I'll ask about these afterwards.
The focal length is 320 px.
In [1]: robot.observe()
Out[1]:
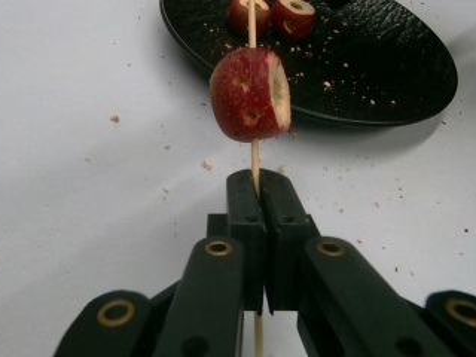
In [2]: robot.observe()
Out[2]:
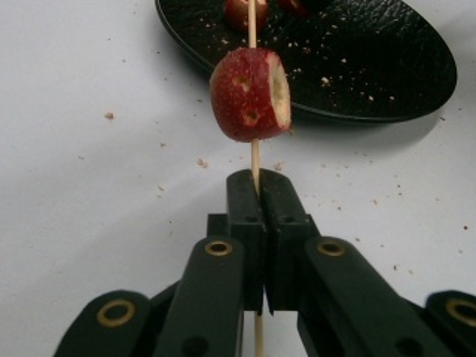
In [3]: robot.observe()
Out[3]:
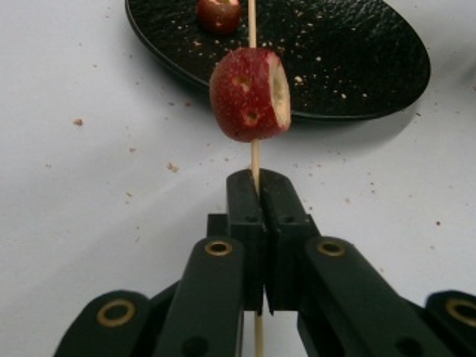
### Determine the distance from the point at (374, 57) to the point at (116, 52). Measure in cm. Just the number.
17.6

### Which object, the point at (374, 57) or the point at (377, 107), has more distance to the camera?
point at (374, 57)

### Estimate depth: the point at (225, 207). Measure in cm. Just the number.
14.8

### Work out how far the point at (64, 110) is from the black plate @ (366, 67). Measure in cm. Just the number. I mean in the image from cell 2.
19.2

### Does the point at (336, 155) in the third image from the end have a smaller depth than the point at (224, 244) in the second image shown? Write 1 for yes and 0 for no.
0

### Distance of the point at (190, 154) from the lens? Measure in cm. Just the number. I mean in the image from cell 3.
16.3

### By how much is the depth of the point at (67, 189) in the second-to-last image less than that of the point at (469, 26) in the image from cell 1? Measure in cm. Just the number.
20.9

